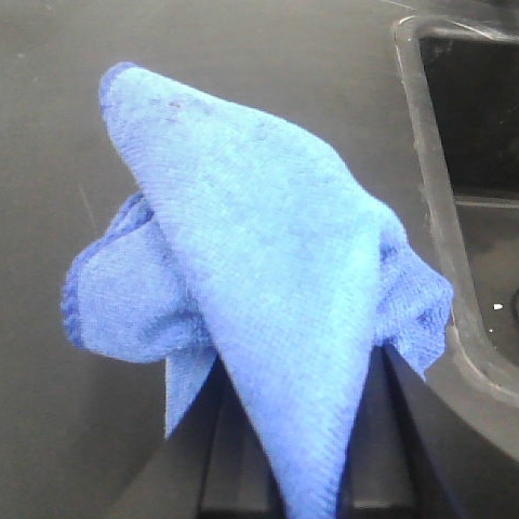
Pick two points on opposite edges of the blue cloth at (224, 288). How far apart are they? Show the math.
Actual size ≈ 7.0 cm
Opposite edges: (165, 375), (324, 142)
Size in the image = sqrt((324 - 165)^2 + (375 - 142)^2) = 282 px
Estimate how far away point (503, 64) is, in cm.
64.3
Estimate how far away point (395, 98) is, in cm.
53.0
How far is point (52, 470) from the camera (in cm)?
30.0
